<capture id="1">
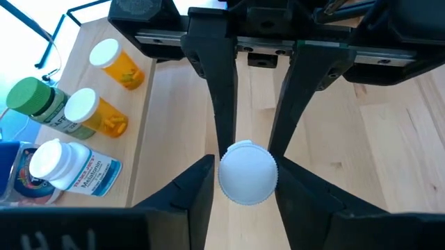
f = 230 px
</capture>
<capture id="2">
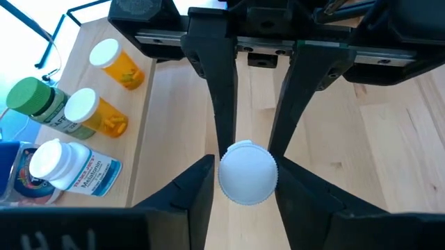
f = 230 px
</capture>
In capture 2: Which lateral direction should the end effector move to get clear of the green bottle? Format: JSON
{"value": "right"}
